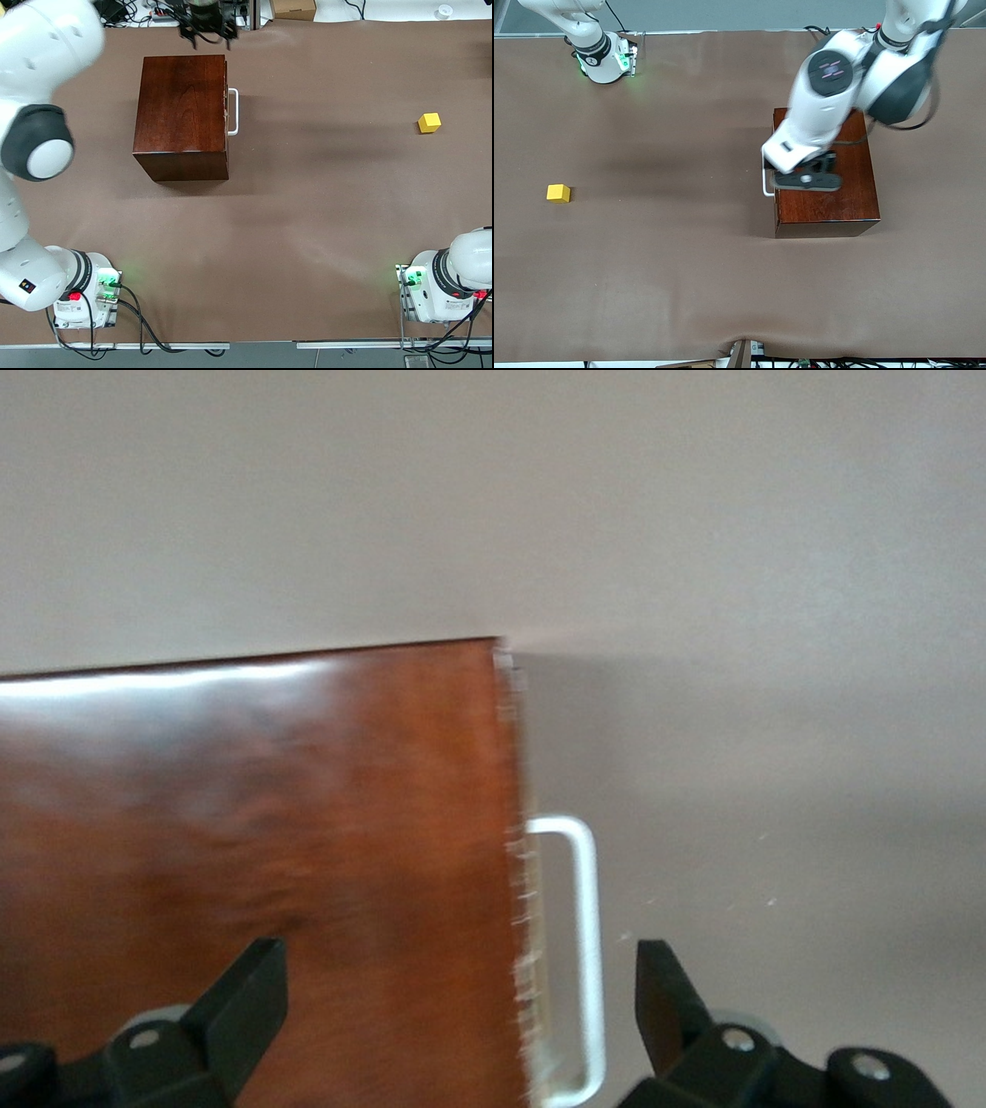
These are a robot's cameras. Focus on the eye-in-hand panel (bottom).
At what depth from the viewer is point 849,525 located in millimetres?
442

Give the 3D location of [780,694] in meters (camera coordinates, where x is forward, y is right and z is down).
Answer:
(0.458, 0.218, -0.039)

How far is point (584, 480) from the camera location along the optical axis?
0.44 meters

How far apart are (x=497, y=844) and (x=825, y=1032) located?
41.5cm

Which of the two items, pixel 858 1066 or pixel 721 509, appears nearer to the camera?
pixel 858 1066

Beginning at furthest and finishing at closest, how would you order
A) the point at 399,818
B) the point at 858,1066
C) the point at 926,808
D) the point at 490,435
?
1. the point at 926,808
2. the point at 490,435
3. the point at 399,818
4. the point at 858,1066

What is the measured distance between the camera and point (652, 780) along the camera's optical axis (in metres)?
0.47

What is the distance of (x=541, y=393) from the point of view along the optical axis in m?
0.43

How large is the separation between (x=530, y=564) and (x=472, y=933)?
0.29 meters

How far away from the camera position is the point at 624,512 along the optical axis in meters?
0.44

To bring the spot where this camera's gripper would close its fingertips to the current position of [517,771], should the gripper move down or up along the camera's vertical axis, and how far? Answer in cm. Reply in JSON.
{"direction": "up", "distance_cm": 5.1}

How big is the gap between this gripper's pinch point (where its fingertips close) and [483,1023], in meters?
0.12

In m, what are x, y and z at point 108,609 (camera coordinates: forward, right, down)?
(0.450, -0.296, -0.104)

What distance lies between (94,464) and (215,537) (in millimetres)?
101

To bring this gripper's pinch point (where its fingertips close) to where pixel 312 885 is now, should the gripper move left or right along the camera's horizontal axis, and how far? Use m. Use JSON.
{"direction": "left", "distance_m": 0.070}

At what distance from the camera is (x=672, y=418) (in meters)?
0.43

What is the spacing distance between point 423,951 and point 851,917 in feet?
1.29

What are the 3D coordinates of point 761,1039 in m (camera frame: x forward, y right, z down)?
(0.105, 0.047, 0.052)

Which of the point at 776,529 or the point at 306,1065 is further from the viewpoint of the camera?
the point at 776,529

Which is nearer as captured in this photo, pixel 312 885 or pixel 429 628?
pixel 312 885

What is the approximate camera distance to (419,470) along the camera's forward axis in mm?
437

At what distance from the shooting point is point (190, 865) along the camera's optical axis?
0.843 feet

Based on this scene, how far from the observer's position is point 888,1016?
493 millimetres

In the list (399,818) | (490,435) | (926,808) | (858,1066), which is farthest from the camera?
(926,808)

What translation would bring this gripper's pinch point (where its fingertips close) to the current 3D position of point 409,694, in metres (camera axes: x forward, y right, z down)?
(0.083, -0.026, -0.083)

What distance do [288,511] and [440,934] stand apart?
34.0 centimetres

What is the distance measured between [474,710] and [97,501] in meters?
0.38
